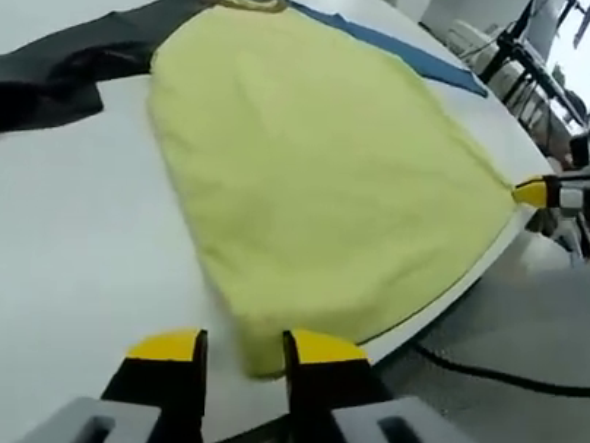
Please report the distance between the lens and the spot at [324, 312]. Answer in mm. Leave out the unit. 152
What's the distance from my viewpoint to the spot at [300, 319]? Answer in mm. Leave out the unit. 144
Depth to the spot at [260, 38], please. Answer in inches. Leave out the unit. 11.1
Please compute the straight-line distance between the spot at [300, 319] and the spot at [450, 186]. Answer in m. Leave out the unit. 0.200
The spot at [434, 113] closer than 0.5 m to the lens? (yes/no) Yes.
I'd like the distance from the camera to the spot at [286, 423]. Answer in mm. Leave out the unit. 124
